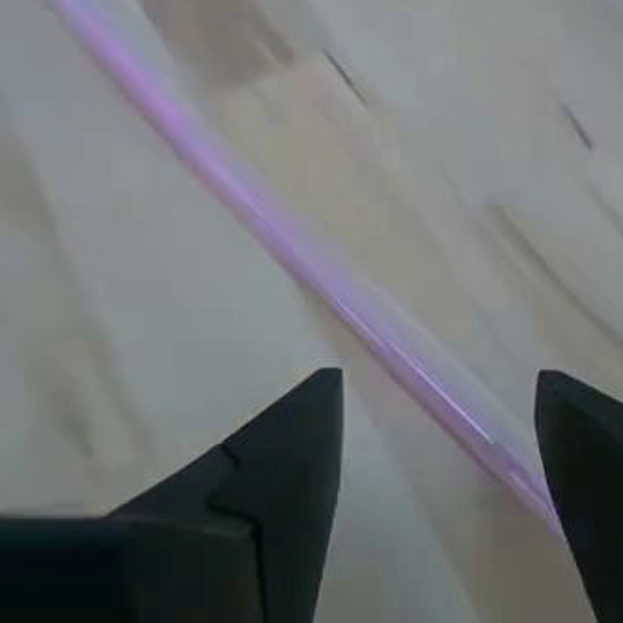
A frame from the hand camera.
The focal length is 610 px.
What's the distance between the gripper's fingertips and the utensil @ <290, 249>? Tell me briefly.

About 5.5 centimeters from the utensil @ <290, 249>.

